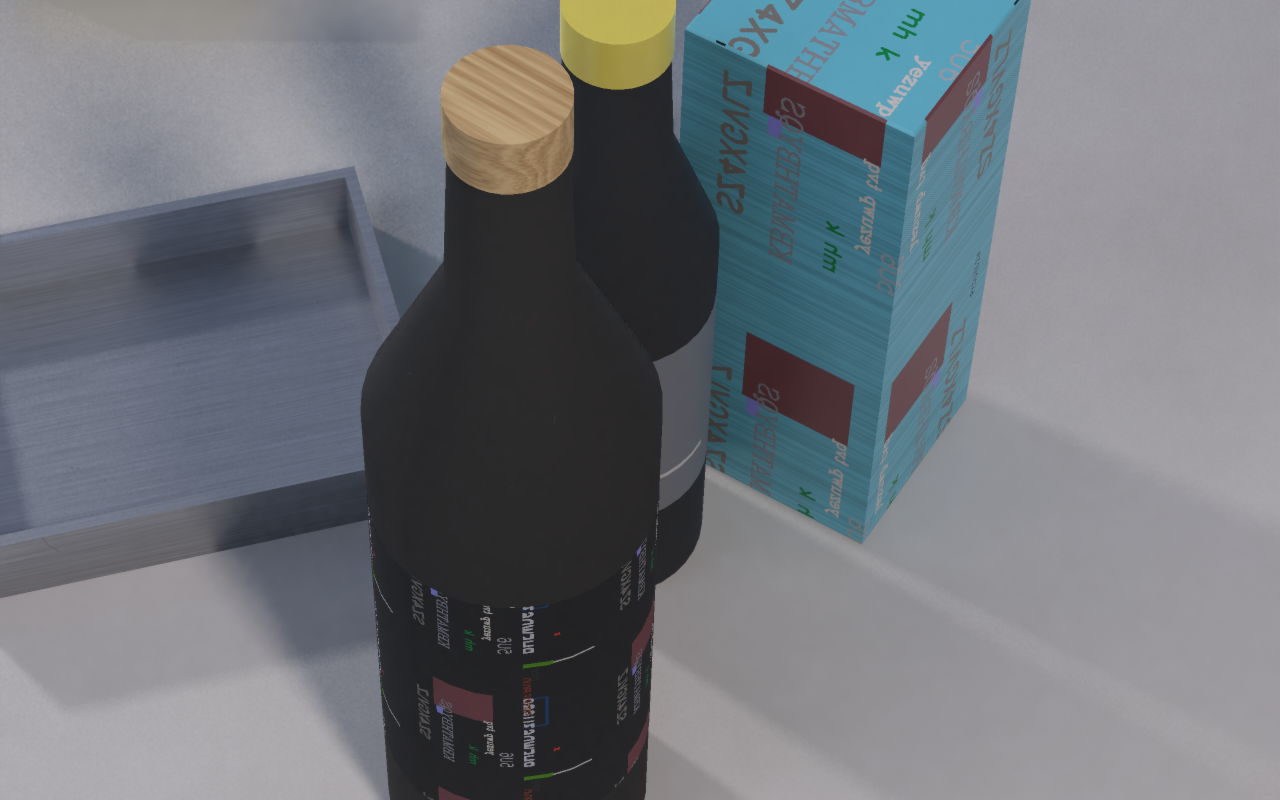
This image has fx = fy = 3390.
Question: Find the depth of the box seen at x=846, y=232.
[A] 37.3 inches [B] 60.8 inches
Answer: A

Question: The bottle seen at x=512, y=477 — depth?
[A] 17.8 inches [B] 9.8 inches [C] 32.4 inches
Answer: C

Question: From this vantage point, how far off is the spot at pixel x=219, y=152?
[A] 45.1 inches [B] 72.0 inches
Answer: A

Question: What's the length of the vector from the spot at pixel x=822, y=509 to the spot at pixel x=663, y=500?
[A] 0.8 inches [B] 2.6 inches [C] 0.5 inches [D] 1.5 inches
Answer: B

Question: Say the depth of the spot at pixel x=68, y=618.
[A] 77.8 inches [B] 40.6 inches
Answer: B

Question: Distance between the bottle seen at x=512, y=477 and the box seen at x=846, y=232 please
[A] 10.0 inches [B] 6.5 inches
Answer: B

